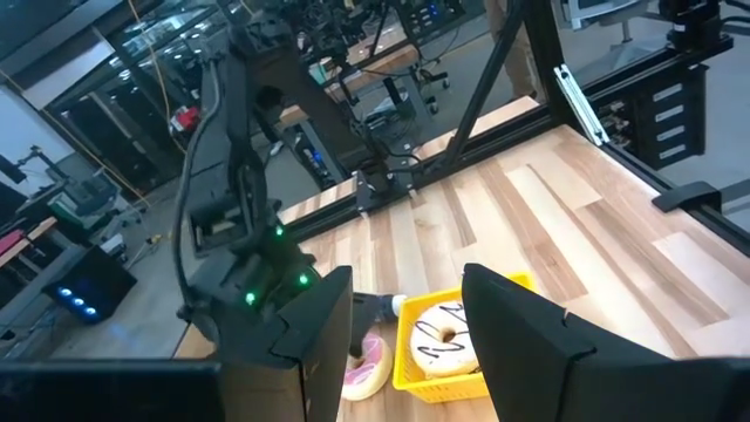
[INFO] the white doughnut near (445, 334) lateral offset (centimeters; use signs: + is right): 6
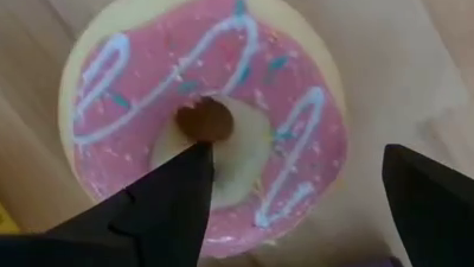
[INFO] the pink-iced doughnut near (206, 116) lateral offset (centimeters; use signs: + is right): -3
